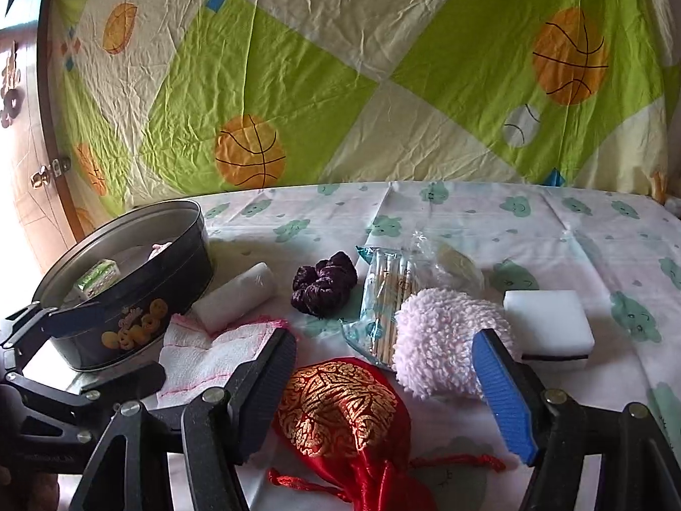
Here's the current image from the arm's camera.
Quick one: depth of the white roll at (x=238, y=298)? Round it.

The white roll at (x=238, y=298) is at a depth of 24 cm.

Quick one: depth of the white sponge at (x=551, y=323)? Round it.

The white sponge at (x=551, y=323) is at a depth of 17 cm.

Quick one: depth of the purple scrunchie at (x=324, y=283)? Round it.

The purple scrunchie at (x=324, y=283) is at a depth of 24 cm.

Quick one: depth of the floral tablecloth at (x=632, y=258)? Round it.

The floral tablecloth at (x=632, y=258) is at a depth of 26 cm.

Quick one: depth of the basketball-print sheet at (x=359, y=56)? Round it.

The basketball-print sheet at (x=359, y=56) is at a depth of 38 cm.

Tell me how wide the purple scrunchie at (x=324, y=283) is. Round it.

The width across the purple scrunchie at (x=324, y=283) works out to 6 cm.

